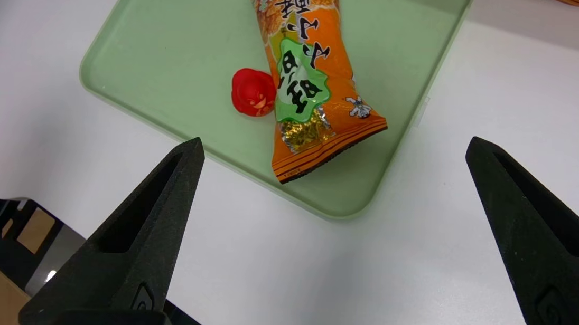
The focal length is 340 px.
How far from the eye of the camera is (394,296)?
0.28 meters

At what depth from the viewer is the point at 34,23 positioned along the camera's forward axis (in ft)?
1.58

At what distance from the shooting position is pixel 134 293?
0.07 m

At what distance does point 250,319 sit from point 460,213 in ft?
0.68

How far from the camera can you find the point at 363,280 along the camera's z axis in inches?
11.39

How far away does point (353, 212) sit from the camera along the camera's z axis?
0.30 meters

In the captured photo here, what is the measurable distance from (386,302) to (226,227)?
0.528 ft

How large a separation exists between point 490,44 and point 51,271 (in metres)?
0.64

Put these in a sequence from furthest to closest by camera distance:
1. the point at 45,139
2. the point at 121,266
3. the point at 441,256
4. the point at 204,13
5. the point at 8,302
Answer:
the point at 8,302
the point at 45,139
the point at 204,13
the point at 441,256
the point at 121,266

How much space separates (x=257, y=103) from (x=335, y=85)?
0.249ft

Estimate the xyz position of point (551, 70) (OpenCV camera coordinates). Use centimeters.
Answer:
(22.7, -8.0, 28.4)

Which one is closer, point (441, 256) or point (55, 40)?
point (441, 256)

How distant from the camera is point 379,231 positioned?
29.5cm

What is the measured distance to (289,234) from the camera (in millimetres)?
316

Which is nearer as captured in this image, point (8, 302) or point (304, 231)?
point (304, 231)

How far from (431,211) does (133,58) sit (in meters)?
0.37

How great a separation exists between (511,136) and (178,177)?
0.939 feet

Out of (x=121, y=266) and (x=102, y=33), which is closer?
(x=121, y=266)

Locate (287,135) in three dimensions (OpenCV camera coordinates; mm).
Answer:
(-2, -23, 292)

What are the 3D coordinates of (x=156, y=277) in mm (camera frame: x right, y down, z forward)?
(-33, 28, 85)

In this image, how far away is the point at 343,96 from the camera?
0.28 m

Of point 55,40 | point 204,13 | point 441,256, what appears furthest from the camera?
point 55,40

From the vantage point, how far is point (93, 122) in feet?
1.35
